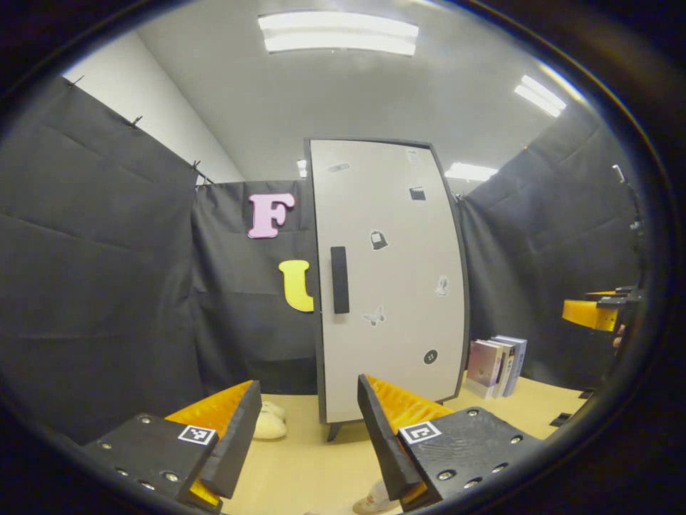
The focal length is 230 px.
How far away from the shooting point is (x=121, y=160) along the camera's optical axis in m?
0.558

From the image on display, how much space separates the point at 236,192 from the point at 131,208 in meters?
0.743

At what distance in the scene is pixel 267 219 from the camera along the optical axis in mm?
1323

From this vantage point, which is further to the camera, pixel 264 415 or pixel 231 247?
pixel 231 247

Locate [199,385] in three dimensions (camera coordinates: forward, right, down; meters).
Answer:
(0.911, -0.770, 0.846)

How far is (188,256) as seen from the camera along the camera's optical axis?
1117mm

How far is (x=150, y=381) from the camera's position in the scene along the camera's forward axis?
59.7 centimetres

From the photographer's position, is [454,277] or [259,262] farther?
[259,262]

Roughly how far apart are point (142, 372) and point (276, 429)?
2.222 ft

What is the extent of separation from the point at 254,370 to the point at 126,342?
0.687 metres

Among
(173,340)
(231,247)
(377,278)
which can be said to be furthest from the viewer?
(231,247)

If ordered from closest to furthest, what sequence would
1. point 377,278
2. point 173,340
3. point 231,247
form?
point 377,278
point 173,340
point 231,247

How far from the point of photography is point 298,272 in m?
1.224

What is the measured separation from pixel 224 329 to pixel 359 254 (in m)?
0.962

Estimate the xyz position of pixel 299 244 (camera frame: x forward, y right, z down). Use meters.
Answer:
(1.293, -0.251, -0.087)

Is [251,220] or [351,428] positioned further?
[251,220]

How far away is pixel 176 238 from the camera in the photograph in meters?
1.015

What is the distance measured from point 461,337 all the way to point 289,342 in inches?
34.59

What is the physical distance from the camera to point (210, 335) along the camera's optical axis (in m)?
1.021

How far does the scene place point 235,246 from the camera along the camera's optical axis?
1202mm

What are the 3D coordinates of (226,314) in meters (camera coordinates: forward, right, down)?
(1.068, -0.614, 0.351)

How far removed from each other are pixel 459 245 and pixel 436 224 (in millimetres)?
92

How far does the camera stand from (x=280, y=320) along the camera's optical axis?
112.4 centimetres
